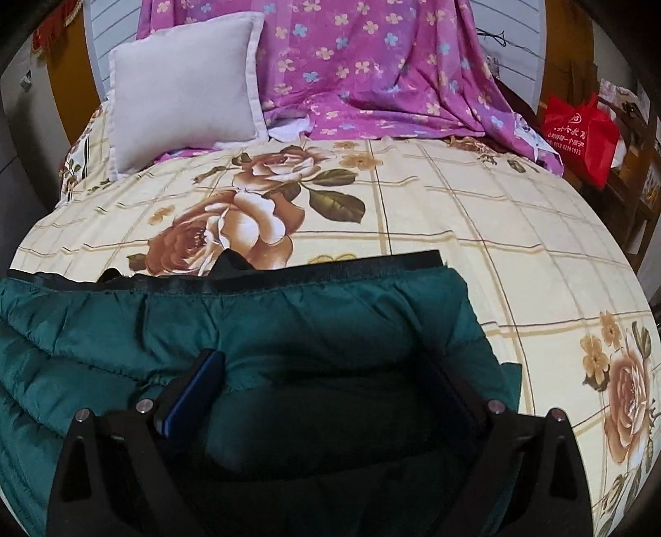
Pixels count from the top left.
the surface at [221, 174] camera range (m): 0.325
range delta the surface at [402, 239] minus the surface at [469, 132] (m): -0.253
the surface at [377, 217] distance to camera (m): 0.239
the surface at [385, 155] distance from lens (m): 0.332
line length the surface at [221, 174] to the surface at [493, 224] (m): 0.361
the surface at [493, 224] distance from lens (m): 0.227
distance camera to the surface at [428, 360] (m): 0.100
